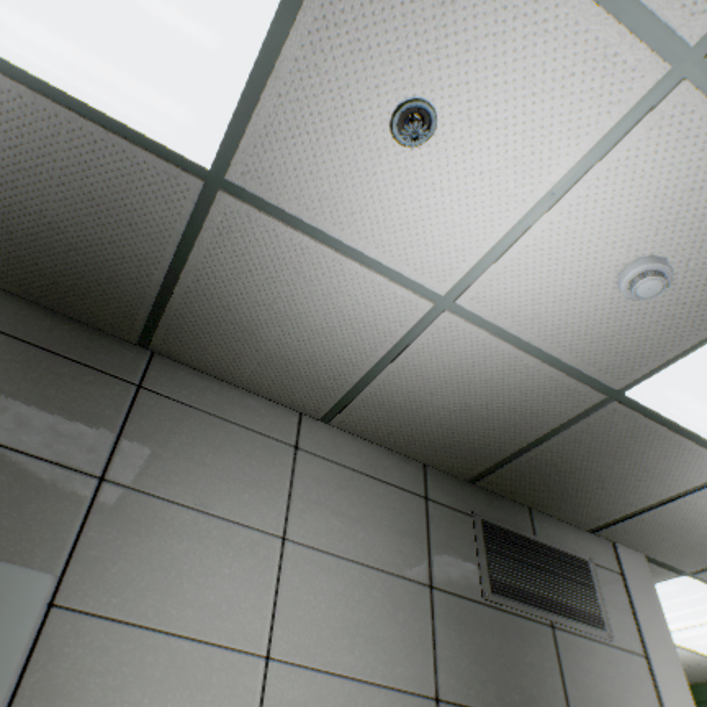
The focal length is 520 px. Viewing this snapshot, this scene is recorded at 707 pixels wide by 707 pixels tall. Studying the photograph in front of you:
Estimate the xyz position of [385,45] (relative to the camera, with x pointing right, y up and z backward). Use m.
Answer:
(0.08, 0.85, -1.54)

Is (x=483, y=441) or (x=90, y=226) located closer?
(x=90, y=226)

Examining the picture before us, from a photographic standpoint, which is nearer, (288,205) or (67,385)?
(288,205)

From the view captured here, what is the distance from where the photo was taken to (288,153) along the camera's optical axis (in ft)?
5.75

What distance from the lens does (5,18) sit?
1484 millimetres

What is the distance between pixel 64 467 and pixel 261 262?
3.62ft

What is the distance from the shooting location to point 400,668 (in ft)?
7.19

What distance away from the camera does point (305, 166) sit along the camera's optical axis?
1.78 meters

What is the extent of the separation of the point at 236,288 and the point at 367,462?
1.21 meters

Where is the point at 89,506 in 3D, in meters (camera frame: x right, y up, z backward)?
(-1.01, -0.58, -1.87)

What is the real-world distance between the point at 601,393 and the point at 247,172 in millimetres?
1856

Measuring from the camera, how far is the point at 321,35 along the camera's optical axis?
152 cm

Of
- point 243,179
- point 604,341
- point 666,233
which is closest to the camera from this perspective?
point 243,179

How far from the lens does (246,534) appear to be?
7.10 ft

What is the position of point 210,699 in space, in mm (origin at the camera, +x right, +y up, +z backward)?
(-505, -1214, -1714)

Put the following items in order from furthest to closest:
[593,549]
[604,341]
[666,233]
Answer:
[593,549] → [604,341] → [666,233]

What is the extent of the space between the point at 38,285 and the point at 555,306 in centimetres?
216

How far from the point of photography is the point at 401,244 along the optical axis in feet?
6.53

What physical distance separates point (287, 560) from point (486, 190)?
5.41ft

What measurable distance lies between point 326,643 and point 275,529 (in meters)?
0.51

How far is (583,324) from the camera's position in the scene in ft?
7.36

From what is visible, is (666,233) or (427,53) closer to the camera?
(427,53)

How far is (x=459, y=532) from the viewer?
287 centimetres
